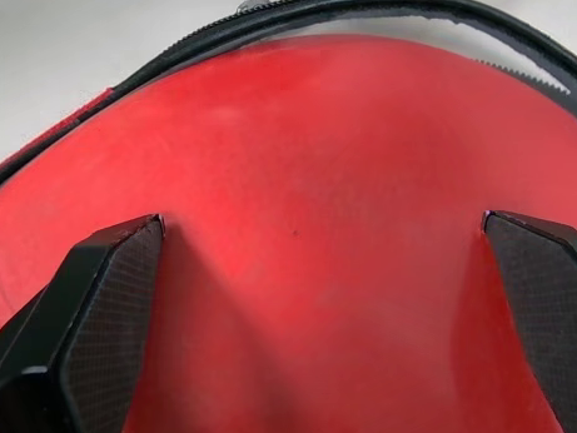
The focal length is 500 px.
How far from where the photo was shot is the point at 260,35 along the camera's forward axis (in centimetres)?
13.5

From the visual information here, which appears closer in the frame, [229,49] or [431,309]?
[431,309]

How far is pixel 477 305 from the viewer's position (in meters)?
0.096

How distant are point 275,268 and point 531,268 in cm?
4.6

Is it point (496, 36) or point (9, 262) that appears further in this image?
point (496, 36)

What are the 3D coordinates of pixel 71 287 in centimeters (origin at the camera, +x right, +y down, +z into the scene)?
(-3.0, 1.0, 6.8)

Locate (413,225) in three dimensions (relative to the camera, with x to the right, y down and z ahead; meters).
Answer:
(0.026, 0.002, 0.104)

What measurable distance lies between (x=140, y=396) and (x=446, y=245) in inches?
2.57

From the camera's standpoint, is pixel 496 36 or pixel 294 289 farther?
pixel 496 36

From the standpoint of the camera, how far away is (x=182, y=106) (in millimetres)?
116

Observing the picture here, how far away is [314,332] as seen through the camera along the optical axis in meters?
0.093

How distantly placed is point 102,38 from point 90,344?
12.1 cm

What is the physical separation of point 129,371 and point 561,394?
68 millimetres

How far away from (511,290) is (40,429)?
8.0cm

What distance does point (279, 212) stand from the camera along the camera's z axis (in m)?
0.103

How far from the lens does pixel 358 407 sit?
0.087 m

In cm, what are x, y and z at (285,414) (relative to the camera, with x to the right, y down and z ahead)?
(0.0, 3.4, 8.7)

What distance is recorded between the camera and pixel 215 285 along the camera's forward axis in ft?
0.316

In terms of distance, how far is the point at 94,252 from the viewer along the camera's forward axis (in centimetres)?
7.5

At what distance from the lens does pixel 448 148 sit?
0.363 ft
